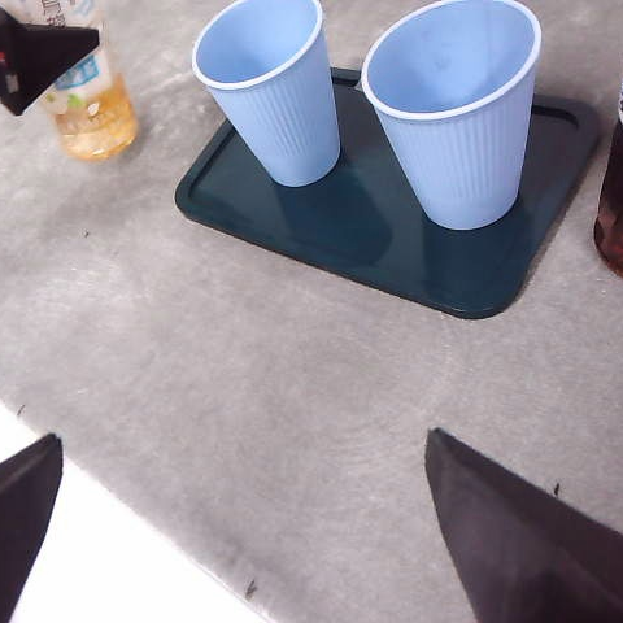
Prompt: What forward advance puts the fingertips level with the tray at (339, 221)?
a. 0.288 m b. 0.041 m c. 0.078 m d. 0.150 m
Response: a. 0.288 m

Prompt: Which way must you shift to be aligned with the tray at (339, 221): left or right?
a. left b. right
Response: b. right

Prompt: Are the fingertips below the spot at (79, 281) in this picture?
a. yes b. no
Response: a. yes

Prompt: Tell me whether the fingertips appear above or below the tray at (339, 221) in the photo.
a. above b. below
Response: b. below

